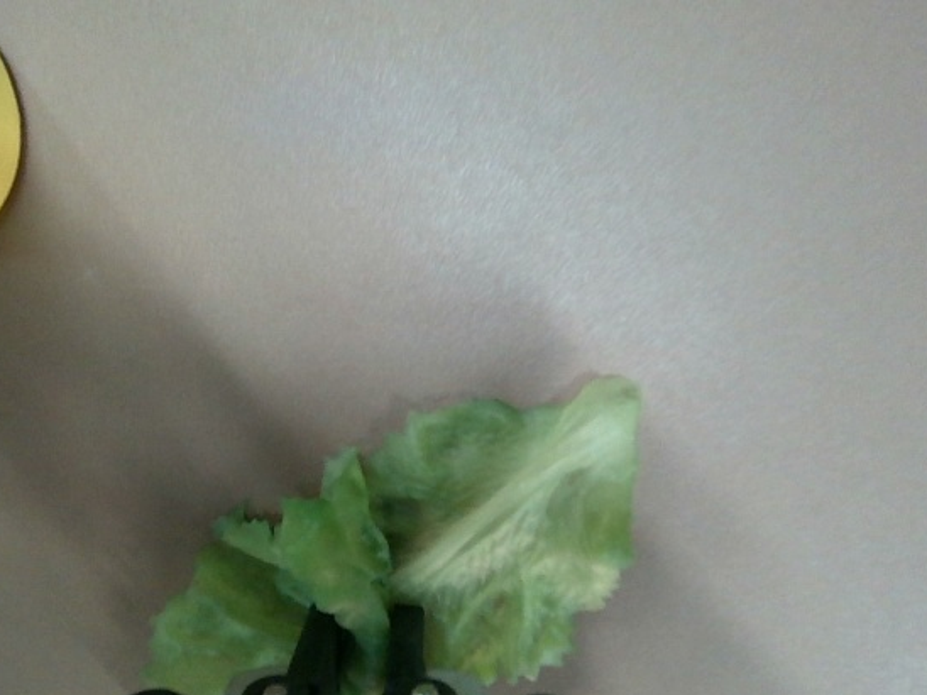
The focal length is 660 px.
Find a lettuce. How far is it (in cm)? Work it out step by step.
Pixel: (486, 516)
Edges: (331, 458), (507, 679)
Size in pixels = √((507 - 331)² + (679 - 458)²) = 283 px
True size ≈ 6.7 cm
Depth = focal length × true size / size in pixels = 660 × 6.7 / 283 = 15.6 cm
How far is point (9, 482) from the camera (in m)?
0.17
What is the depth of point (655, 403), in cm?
15.1
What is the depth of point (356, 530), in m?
0.15
